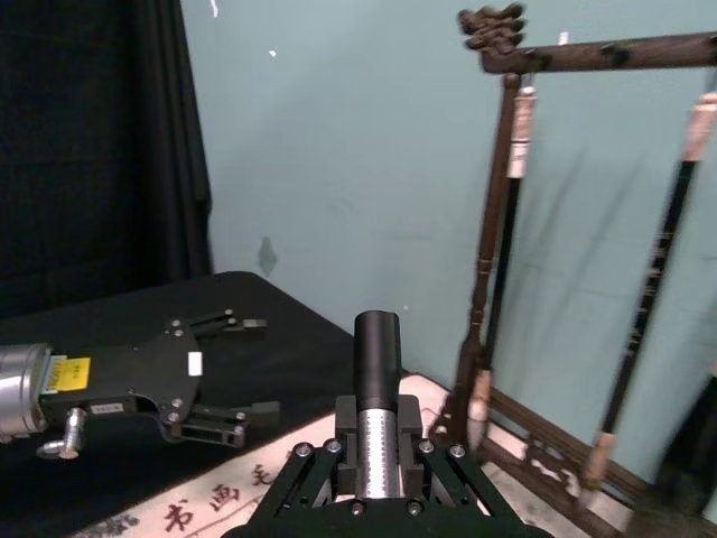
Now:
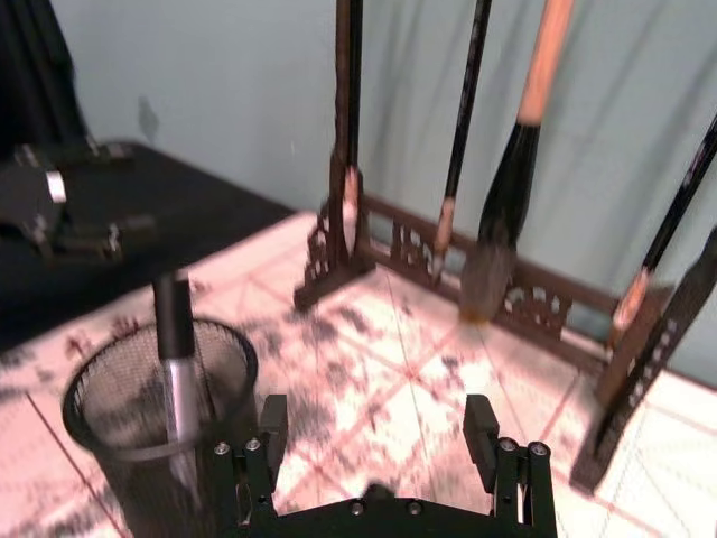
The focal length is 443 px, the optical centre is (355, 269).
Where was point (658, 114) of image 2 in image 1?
out of view
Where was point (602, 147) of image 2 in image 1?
out of view
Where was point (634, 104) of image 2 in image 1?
out of view
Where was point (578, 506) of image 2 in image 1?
out of view
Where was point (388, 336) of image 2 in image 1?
hidden
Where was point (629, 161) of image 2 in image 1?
out of view
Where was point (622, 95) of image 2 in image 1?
out of view
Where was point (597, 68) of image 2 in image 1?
out of view
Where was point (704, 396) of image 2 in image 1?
out of view
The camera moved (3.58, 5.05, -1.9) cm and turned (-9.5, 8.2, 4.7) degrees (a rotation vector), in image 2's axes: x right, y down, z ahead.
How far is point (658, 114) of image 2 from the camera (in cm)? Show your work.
Same point in image 1: out of view, so can't triangulate
Depth ≈ 29.6 cm
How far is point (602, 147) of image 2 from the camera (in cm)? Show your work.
Same point in image 1: out of view, so can't triangulate
Depth ≈ 32.5 cm
